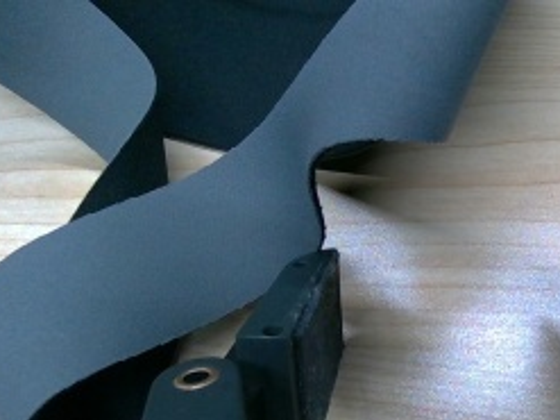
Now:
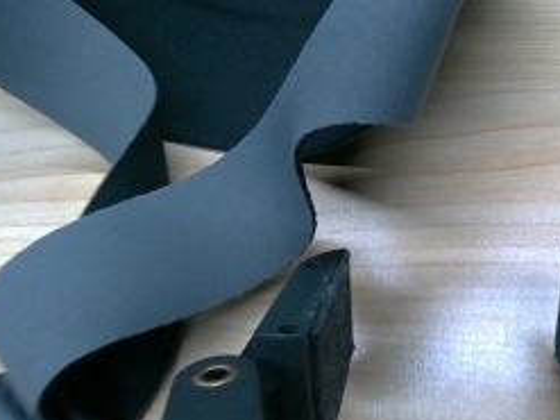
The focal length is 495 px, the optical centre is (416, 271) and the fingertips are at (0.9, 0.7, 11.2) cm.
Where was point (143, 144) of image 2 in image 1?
[141, 142]
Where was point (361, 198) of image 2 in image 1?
[374, 210]
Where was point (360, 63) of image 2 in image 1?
[391, 71]
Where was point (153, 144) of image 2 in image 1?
[151, 143]
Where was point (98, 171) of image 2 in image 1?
[92, 168]
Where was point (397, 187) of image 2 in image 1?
[413, 199]
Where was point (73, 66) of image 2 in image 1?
[68, 55]
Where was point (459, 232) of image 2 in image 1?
[477, 251]
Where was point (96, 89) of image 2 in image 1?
[92, 80]
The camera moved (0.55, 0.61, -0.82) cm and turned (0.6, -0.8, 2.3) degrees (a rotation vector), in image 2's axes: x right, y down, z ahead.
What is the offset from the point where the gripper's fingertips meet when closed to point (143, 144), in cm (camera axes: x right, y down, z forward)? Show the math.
Match in image 1: (141, 142)
Lens distortion: small
Without the rotation = (141, 142) rotated by (-0.6, 0.8, -2.3) degrees = (146, 159)
Disparity in y = 159 - 144 = 15 px
Pixels from centre = 159 - 271 = -112 px
Depth = (focal length · move down - pixels from centre · move ahead) / disparity = (495 · 0.61 - (-112) · (-0.82)) / 15 = (301.95 - 91.84) / 15 = 210.11 / 15 = 14.0 cm
Right of the camera = (x - centre x) · depth / focal length = (143 - 416) · 14.0 / 495 = -7.7 cm
Down from the camera = (y - centre y) · depth / focal length = (144 - 271) · 14.0 / 495 = -3.6 cm
From the fingertips = (right, down, depth) - fingertips = (-7.7, -3.6, 14.0) - (0.9, 0.7, 11.2) = (-8.6, -4.3, 2.8) cm
Between the fingers? no
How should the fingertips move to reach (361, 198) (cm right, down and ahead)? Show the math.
Match in image 1: (374, 210)
Lens distortion: small
Without the rotation = (374, 210) rotated by (-0.6, 0.8, -2.3) degrees = (379, 217)
Disparity in y = 217 - 198 = 19 px
Pixels from centre = 217 - 271 = -54 px
Depth = (focal length · move down - pixels from centre · move ahead) / disparity = (495 · 0.61 - (-54) · (-0.82)) / 19 = (301.95 - 44.28) / 19 = 257.67 / 19 = 13.6 cm
Right of the camera = (x - centre x) · depth / focal length = (361 - 416) · 13.6 / 495 = -1.5 cm
Down from the camera = (y - centre y) · depth / focal length = (198 - 271) · 13.6 / 495 = -2.0 cm
From the fingertips = (right, down, depth) - fingertips = (-1.5, -2.0, 13.6) - (0.9, 0.7, 11.2) = (-2.4, -2.7, 2.4) cm
Between the fingers? no
